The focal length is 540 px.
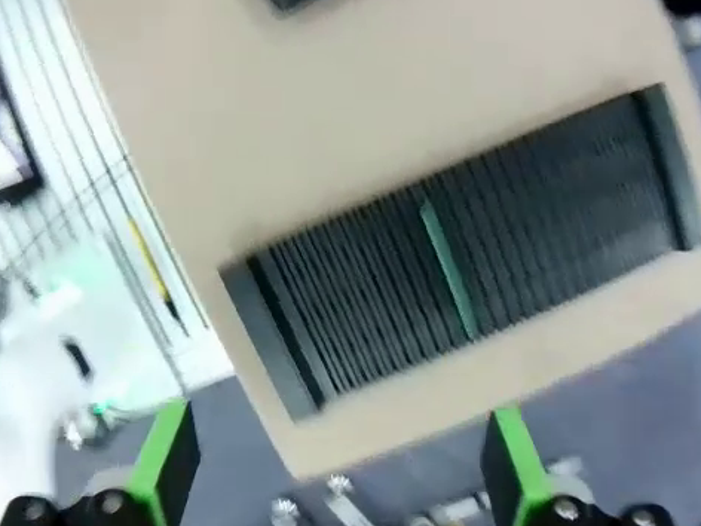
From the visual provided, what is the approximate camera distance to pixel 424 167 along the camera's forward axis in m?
0.515

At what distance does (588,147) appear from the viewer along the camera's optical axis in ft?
1.612

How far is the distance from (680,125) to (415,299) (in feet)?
1.193

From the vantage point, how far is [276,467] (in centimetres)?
157.4

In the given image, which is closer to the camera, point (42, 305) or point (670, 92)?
point (670, 92)

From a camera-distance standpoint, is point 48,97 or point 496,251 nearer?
point 496,251

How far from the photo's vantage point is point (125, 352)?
66.0cm

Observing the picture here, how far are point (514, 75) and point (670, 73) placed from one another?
0.195 m

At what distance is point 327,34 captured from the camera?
0.488 meters

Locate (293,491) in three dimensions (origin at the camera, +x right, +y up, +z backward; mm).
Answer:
(-179, -732, -1594)

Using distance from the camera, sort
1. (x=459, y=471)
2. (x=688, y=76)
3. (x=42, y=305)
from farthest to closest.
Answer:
1. (x=459, y=471)
2. (x=42, y=305)
3. (x=688, y=76)

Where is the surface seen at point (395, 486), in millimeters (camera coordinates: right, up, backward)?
(148, -706, -1579)

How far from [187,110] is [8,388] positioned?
327 millimetres

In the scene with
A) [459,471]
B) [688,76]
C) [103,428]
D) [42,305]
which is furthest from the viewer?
[459,471]

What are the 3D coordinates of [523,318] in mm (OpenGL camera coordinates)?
(179, -57, -527)

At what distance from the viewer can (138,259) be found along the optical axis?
65.9cm

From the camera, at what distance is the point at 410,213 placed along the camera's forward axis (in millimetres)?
503

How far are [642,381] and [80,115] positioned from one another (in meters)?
1.730

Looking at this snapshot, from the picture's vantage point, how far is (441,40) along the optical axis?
1.609 ft

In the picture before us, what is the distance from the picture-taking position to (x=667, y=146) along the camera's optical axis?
0.468 meters

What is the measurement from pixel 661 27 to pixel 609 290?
30.5 cm

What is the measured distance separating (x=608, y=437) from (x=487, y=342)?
1.378 metres
